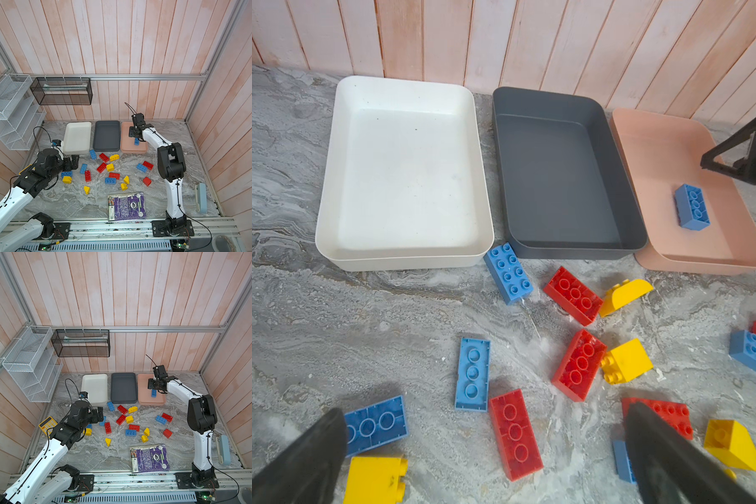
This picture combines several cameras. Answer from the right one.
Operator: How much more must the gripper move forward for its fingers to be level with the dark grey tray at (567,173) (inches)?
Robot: Ignoring sideways offset, the dark grey tray at (567,173) is ahead of the fingertips along the gripper's pointing direction by 15.2 in.
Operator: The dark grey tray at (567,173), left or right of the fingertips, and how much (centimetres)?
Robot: I need to move sideways to line up with the dark grey tray at (567,173), and the move is 13.2 cm right.
